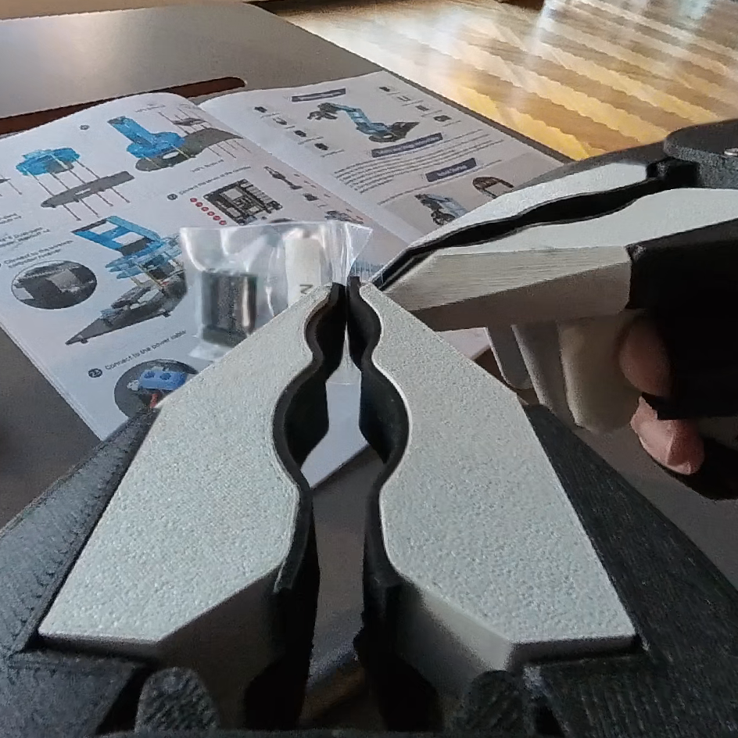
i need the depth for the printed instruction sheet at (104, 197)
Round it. 0.33 m
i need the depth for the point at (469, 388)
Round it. 0.10 m
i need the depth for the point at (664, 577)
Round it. 0.07 m
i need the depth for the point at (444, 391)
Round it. 0.10 m
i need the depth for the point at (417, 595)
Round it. 0.07 m
